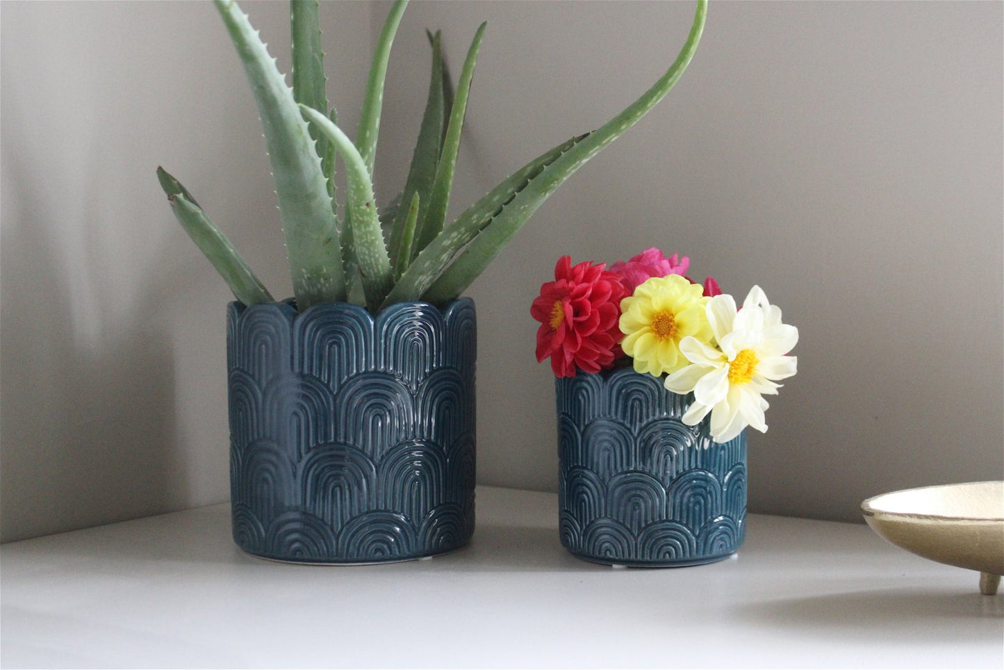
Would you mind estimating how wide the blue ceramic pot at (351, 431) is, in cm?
14.7
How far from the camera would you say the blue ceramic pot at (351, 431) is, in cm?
93.1
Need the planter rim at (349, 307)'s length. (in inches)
5.9
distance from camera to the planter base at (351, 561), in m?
0.942
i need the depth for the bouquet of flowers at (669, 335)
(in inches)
35.6
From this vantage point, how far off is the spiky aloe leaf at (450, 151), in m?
0.992
